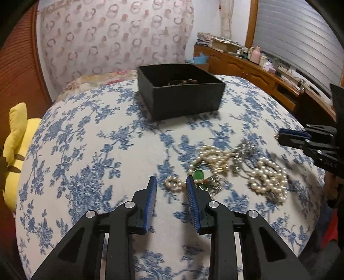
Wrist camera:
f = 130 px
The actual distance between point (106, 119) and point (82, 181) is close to 4.5 in.
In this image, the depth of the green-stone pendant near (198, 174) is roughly 5.6 in.
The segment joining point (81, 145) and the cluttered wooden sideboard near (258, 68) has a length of 61.8 in.
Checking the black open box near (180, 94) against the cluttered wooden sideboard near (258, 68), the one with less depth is the black open box.
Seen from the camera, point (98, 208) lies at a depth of 4.3 in.
